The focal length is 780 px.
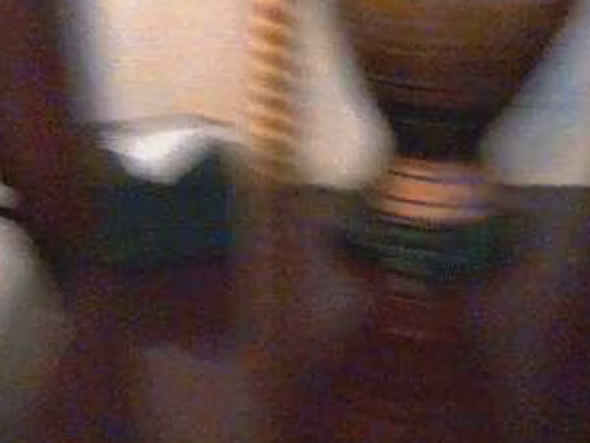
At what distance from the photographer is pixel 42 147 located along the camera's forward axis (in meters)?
0.787

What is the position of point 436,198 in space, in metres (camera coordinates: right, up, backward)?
(0.111, 0.017, -0.623)

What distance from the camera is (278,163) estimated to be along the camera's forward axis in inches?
31.04

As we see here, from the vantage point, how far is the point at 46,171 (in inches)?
31.36

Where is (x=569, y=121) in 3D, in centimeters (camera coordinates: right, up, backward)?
(27.7, 9.9, -81.5)

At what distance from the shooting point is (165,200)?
2.138ft

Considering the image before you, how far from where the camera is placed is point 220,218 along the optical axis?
65.6cm

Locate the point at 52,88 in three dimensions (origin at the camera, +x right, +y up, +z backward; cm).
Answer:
(-23.6, 12.9, -76.3)

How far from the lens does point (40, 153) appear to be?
2.587ft

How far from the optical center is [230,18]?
75.9 centimetres

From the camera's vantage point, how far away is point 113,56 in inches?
30.60

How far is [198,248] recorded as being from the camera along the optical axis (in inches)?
25.44
